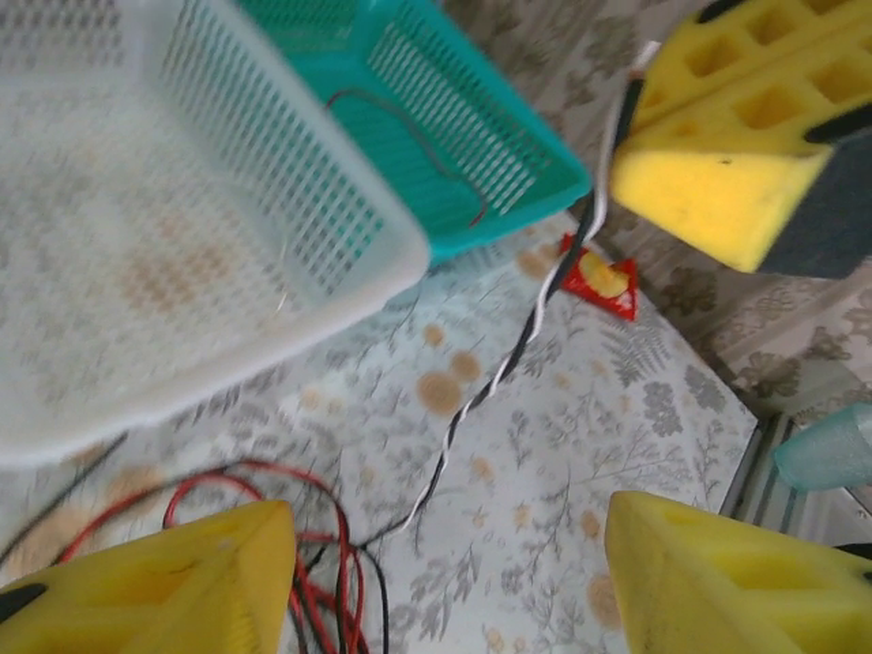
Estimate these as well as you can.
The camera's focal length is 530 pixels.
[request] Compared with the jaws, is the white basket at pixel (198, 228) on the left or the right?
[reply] left
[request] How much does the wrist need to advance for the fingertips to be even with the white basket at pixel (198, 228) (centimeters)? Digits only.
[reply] 32.1
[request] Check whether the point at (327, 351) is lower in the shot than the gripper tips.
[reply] no
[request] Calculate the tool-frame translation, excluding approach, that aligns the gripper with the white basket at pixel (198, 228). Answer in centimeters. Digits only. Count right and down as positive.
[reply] -18.6, 3.4
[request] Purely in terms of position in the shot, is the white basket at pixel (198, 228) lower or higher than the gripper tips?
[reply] higher
